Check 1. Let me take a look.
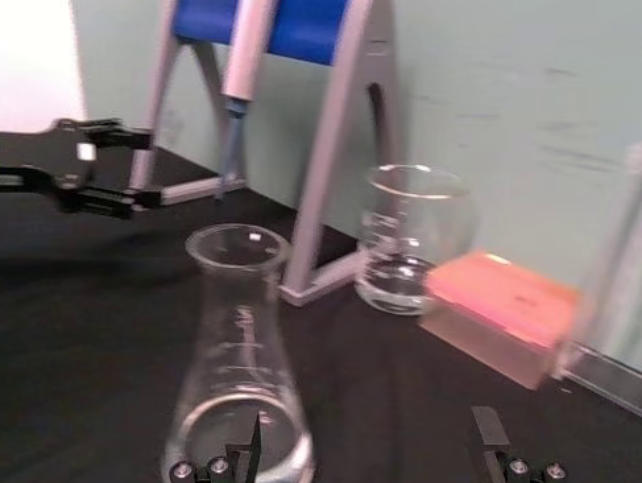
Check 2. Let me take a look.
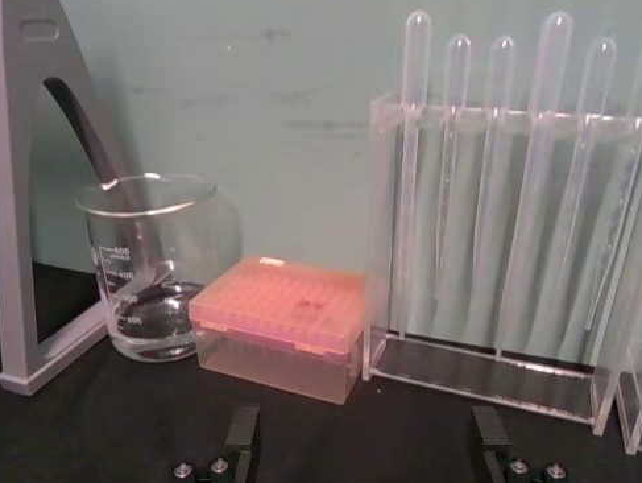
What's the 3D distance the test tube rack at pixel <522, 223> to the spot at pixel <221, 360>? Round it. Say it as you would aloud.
Twenty-three centimetres

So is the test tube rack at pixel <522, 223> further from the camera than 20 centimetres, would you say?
Yes

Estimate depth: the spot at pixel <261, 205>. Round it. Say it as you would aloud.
Forty-one centimetres

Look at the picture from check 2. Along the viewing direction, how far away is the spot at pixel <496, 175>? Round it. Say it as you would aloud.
Thirty-four centimetres

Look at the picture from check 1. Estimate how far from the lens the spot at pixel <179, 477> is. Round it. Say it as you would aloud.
Thirteen centimetres

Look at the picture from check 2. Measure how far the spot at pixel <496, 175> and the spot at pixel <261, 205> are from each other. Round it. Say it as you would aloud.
Eighteen centimetres

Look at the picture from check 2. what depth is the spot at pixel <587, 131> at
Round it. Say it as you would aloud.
Twenty-seven centimetres

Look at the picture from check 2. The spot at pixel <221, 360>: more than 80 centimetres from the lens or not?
No

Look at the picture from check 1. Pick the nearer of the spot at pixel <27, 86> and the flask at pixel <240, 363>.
The flask at pixel <240, 363>

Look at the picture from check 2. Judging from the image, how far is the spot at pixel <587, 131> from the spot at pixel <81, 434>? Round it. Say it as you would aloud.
Thirty-four centimetres

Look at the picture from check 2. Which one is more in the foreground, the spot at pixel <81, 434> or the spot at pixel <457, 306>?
The spot at pixel <81, 434>

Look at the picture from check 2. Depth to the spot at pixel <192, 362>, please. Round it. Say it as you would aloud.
Thirty-eight centimetres

